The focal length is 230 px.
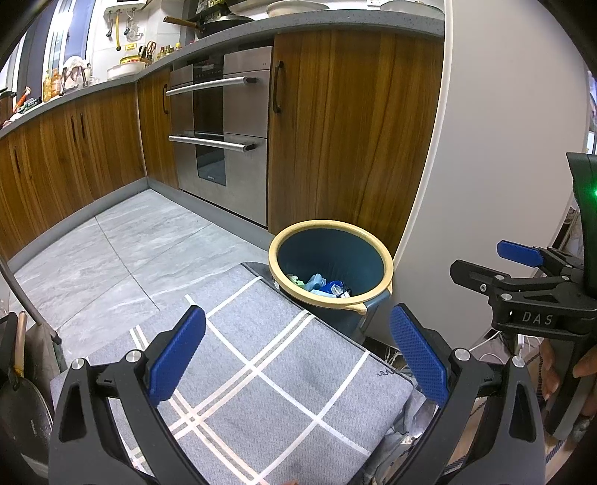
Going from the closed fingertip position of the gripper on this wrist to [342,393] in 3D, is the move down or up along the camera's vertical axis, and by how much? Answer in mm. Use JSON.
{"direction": "down", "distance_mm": 170}

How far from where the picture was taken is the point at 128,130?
3.189 feet

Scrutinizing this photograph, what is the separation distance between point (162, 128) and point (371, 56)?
1006 millimetres

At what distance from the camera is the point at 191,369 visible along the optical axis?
10.90 inches

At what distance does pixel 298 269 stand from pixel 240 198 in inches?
14.60

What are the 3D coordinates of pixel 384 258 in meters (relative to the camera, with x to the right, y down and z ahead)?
(0.186, 0.029, 0.460)

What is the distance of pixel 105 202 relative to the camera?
103.5cm

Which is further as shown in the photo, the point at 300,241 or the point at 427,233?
the point at 300,241

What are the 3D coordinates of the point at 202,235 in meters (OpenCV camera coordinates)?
(-0.404, -0.039, 0.922)

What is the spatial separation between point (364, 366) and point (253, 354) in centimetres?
16.7

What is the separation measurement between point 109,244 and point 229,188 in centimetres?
66.8

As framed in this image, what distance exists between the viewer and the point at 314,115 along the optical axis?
49.2cm

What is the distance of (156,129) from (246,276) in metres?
1.04

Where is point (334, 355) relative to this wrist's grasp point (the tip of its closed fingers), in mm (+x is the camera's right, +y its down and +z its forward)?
(58, 131, 184)

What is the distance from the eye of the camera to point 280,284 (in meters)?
0.40

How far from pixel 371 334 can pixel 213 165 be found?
31.05 inches

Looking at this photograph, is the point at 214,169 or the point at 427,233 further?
the point at 214,169

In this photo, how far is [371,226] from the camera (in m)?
0.56

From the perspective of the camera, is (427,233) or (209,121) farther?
(209,121)

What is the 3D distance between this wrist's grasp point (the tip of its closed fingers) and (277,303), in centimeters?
26.9

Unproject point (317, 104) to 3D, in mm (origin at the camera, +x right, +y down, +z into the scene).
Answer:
(49, -336, 472)

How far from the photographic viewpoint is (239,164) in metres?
0.71

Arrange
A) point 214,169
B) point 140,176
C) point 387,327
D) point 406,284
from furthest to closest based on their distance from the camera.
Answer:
point 140,176, point 214,169, point 387,327, point 406,284

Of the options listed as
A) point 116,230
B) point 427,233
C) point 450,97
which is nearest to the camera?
point 450,97

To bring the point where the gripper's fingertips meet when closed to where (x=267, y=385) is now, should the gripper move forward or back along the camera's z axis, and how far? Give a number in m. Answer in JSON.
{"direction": "forward", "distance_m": 0.143}

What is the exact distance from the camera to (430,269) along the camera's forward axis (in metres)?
0.40

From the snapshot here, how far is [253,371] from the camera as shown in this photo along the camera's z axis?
0.949 ft
